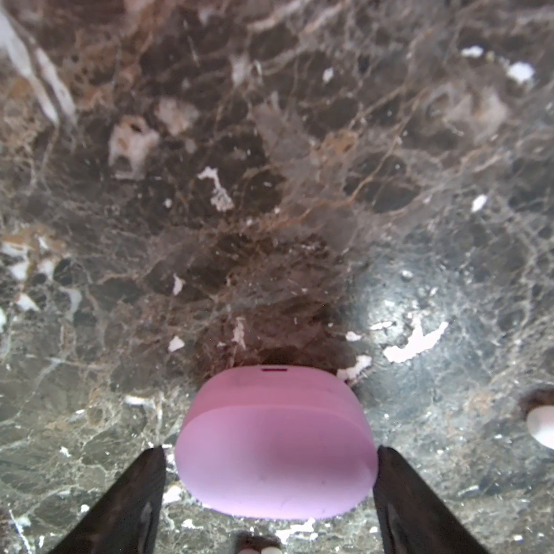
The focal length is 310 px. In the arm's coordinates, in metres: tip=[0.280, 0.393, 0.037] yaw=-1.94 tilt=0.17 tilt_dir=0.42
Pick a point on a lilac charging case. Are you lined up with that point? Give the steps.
Lilac charging case: pixel (274, 448)
Spot straight below the gripper: (263, 465)
Error right in the image ≈ 0.005 m
Error up in the image ≈ 0.016 m
Image right, in the arm's axes = (cos(yaw), sin(yaw)) = (cos(-1.94), sin(-1.94)) = (-0.361, -0.933)
Image up, in the arm's axes = (-sin(yaw), cos(yaw)) = (0.933, -0.361)
Move = error right × image right + error up × image up = 0.005 × (-0.361, -0.933) + 0.016 × (0.933, -0.361) = (0.013, -0.010) m
Goal = tip + move = (0.280, 0.393) + (0.013, -0.010) = (0.293, 0.383) m
Distance to move = √(0.013² + (-0.010)²) = 0.016 m
Lined up (within 0.02 m)? 0.016 < 0.02, so yes
